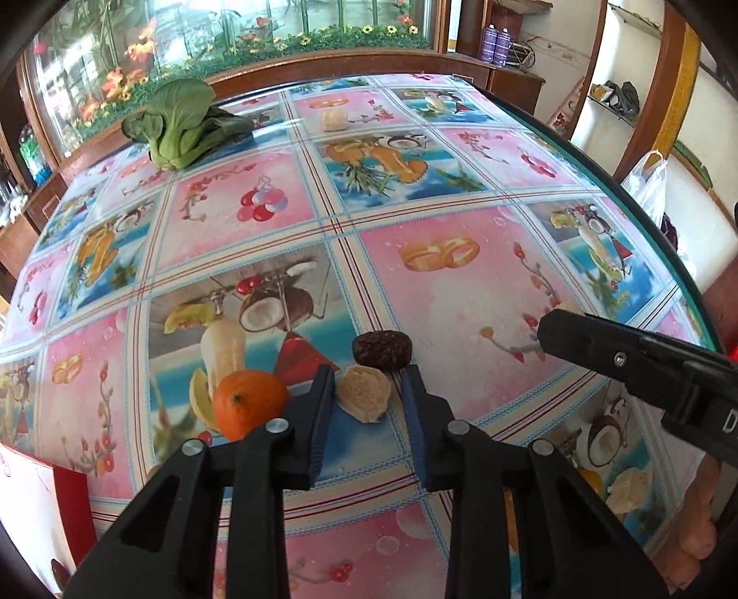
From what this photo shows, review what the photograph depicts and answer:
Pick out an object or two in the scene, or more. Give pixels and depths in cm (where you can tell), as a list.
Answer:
- fruit-patterned tablecloth [461, 295]: 15.1 cm
- plastic bag [647, 184]
- green bok choy [182, 127]: 20.5 cm
- orange [249, 403]: 9.2 cm
- dark brown date-like fruit [382, 350]: 12.1 cm

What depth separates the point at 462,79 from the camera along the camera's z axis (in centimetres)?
38.9

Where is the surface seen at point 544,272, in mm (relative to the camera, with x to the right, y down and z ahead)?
(120, -21, 163)

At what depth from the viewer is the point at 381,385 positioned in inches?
4.44

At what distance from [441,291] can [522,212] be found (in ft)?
0.378

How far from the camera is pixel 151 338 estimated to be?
5.27 inches

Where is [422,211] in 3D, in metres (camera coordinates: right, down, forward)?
(0.040, -0.065, 0.189)

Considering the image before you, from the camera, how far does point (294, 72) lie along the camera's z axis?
2.571 ft

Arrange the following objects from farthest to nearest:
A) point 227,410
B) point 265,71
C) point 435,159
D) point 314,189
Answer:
point 265,71
point 435,159
point 314,189
point 227,410

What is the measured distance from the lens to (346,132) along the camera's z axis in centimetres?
26.0

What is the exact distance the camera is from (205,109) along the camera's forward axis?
203 mm

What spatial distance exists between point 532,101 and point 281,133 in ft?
5.031

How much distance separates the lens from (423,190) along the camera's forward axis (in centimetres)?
20.3

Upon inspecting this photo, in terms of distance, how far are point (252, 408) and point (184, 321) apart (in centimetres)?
8.6

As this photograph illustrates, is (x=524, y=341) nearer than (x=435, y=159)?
Yes

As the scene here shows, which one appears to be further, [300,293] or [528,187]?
[528,187]

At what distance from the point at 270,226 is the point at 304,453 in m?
0.152

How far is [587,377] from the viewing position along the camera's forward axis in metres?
0.123
